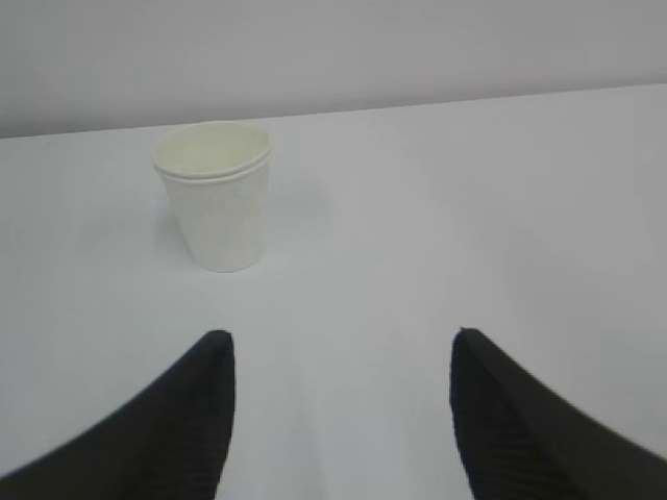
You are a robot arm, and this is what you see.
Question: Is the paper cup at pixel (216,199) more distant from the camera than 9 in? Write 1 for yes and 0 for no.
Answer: 1

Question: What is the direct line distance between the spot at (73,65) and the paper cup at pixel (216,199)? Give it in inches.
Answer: 12.0

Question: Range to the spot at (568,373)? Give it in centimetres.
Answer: 28.7

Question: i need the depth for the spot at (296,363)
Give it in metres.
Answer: 0.292

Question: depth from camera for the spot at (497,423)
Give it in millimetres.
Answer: 91

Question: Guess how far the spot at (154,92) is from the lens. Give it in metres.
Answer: 0.540

